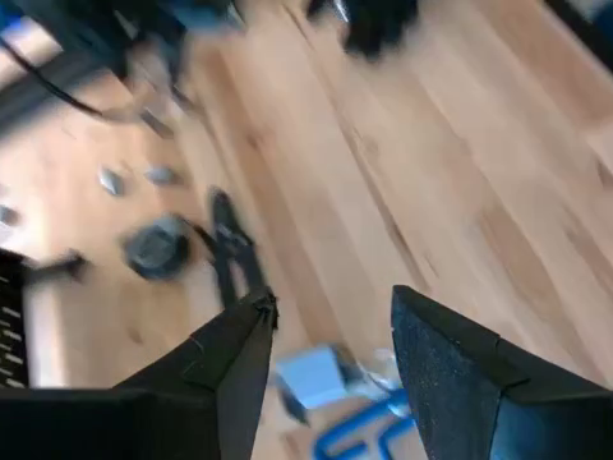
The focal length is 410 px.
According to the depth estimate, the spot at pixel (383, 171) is 404 mm from the camera.
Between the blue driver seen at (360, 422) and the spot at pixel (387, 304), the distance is 99 mm.
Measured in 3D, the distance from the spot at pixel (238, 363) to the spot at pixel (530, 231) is 348 mm.
